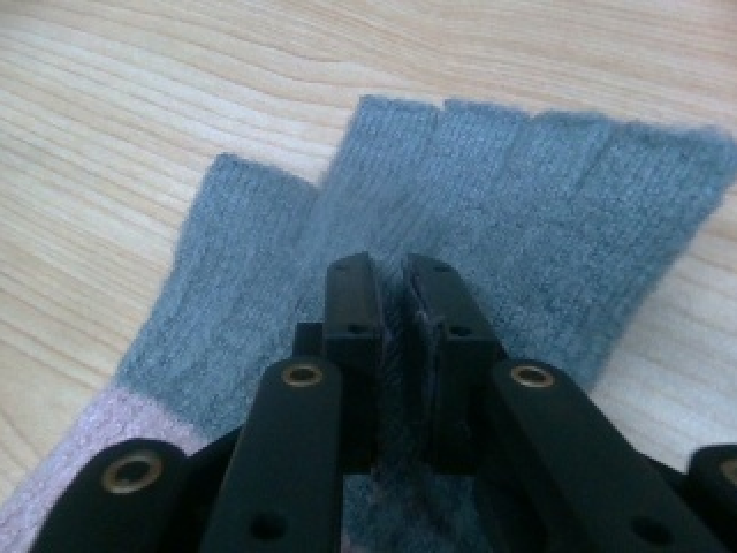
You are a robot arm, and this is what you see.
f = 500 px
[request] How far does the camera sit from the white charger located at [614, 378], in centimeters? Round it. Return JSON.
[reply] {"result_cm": null}
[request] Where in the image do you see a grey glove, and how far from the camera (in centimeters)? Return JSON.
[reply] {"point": [544, 187], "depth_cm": 10}
